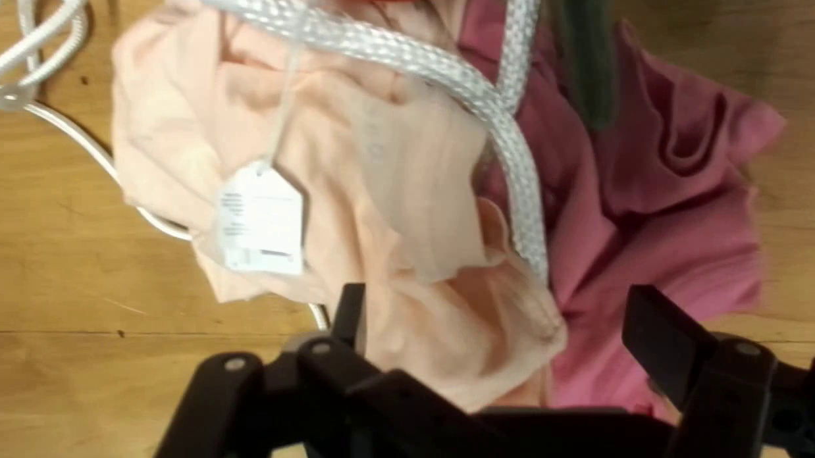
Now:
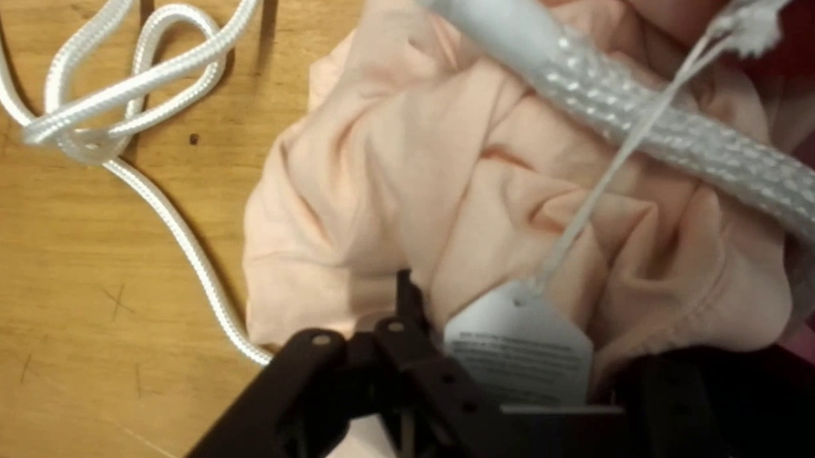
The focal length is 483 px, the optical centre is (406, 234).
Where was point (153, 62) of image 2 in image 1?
[35, 24]
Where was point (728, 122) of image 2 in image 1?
[392, 28]
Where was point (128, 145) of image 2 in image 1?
[39, 91]
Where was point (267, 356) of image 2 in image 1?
[180, 232]
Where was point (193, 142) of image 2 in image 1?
[85, 82]
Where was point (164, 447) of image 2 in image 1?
[133, 307]
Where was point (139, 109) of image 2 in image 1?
[37, 63]
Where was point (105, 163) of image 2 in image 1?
[27, 107]
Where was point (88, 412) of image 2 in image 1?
[75, 291]
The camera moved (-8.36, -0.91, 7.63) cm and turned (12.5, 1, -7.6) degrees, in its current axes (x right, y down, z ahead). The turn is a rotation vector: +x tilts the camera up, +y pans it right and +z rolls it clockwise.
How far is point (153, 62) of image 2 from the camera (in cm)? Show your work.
Same point in image 1: (35, 24)
Lens distortion: small
Corrected for the turn = (35, 24) rotated by (-12.5, -1, 7.6) degrees = (73, 95)
Shift in x = 73 − 153 = -80 px
Pixels from centre = 73 − 406 = -333 px
Depth = (focal length × move right − pixels from centre × move ahead) / shift = (483 × (-8.36) − (-333) × 7.63) / (-80) = (-4037.88 − (-2540.79)) / (-80) = -1497.09 / (-80) = 18.7 cm
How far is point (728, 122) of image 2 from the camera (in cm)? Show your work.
Same point in image 1: (392, 28)
Lens distortion: small
Corrected for the turn = (392, 28) rotated by (-12.5, -1, 7.6) degrees = (404, 143)
Shift in x = 404 − 728 = -324 px
Pixels from centre = 404 − 406 = -2 px
Depth = (focal length × move right − pixels from centre × move ahead) / shift = (483 × (-8.36) − (-2) × 7.63) / (-324) = (-4037.88 − (-15.26)) / (-324) = -4022.62 / (-324) = 12.4 cm
